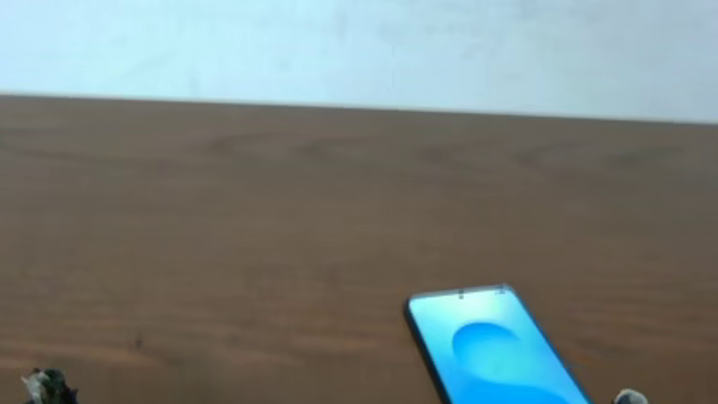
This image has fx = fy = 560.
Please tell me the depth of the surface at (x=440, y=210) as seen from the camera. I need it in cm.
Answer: Around 44.4 cm.
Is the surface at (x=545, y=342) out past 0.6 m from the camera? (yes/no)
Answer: No.
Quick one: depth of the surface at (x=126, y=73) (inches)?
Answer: Around 21.7 in.
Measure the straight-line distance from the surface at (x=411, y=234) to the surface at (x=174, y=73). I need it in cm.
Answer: Around 30.5 cm.
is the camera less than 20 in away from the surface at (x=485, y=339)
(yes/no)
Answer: Yes.
